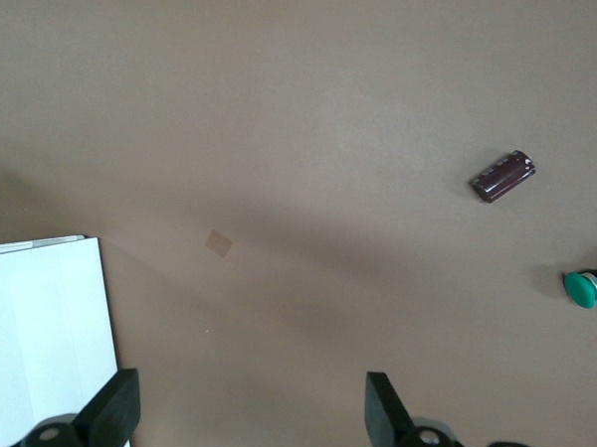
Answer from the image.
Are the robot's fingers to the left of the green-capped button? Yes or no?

yes

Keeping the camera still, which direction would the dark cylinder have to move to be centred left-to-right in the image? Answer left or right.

left

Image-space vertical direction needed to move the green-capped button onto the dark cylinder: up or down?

up

